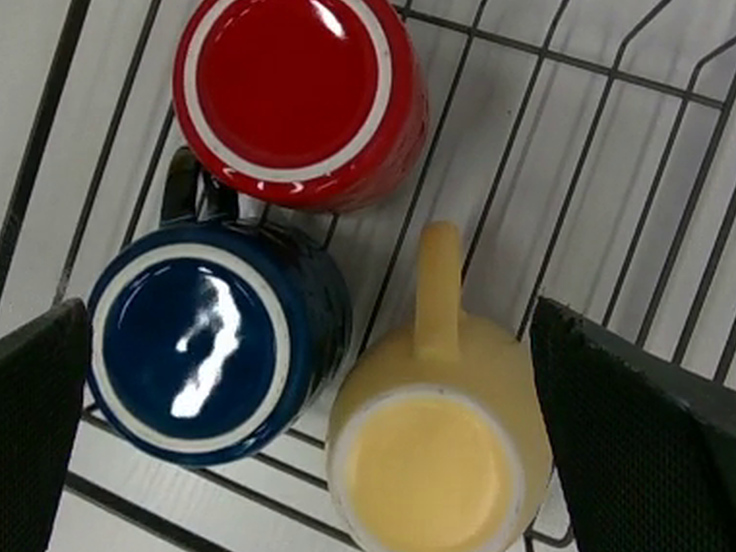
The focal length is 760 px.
Of the surface at x=121, y=173 and the surface at x=268, y=99, the lower depth value goes to the surface at x=268, y=99.
The distance from the camera to the surface at x=117, y=487 is 37.3 cm.
The estimated depth of the surface at x=299, y=399 from the camera is 25.4 cm.
A straight line from the surface at x=268, y=99 to the surface at x=702, y=90 would be 19.6 cm long.
Of the surface at x=61, y=8 and the surface at x=322, y=368, the more remote from the camera is the surface at x=61, y=8.
The range from the camera to the surface at x=702, y=90 is 32.7 cm.
